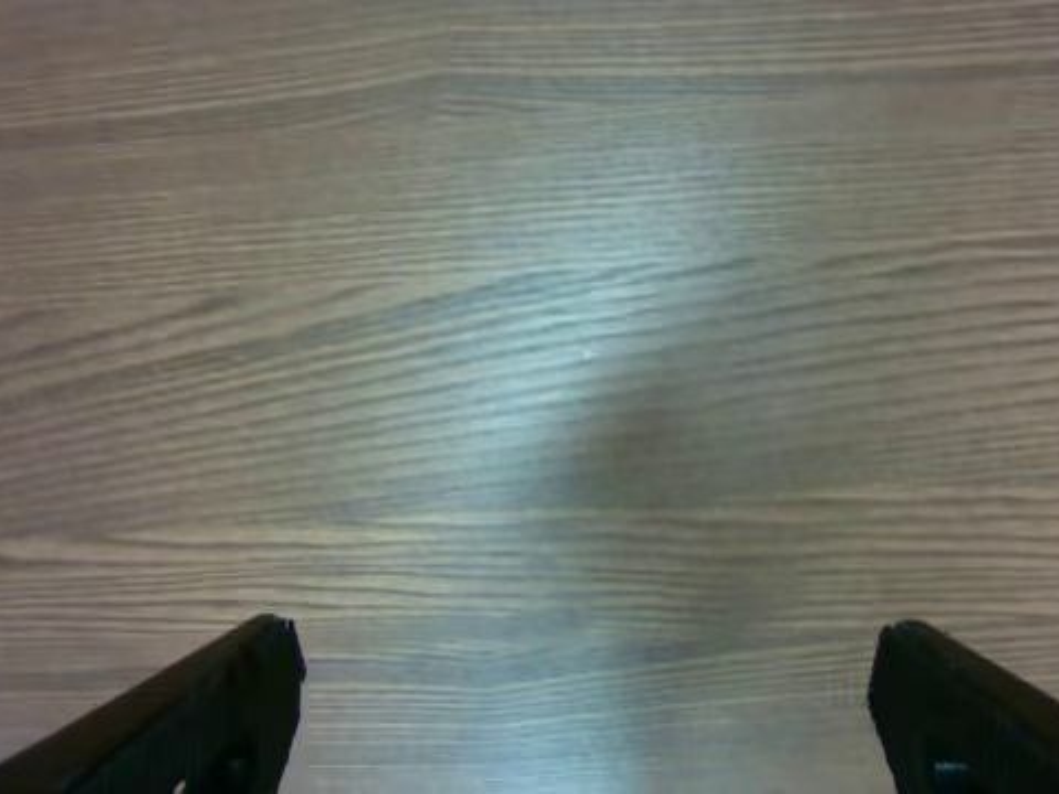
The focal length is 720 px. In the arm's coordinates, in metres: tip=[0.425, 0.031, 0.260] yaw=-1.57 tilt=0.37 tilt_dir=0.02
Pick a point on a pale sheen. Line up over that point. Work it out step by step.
Pale sheen: pixel (636, 290)
Where the gripper would land: (591, 430)
Error right in the image ≈ 0.022 m
Error up in the image ≈ 0.071 m
Image right, in the arm's axes = (cos(yaw), sin(yaw)) = (cos(-1.57), sin(-1.57)) = (0.001, -1.000)
Image up, in the arm's axes = (-sin(yaw), cos(yaw)) = (1.000, 0.001)
Move = error right · image right + error up · image up = 0.022 · (0.001, -1.000) + 0.071 · (1.000, 0.001) = (0.071, -0.022) m
New position = tip + move = (0.425, 0.031) + (0.071, -0.022) = (0.496, 0.009) m
Distance to move = √(0.071² + (-0.022)²) = 0.074 m
Lined up before the move (within 0.02 m)? 0.074 ≥ 0.02, so no
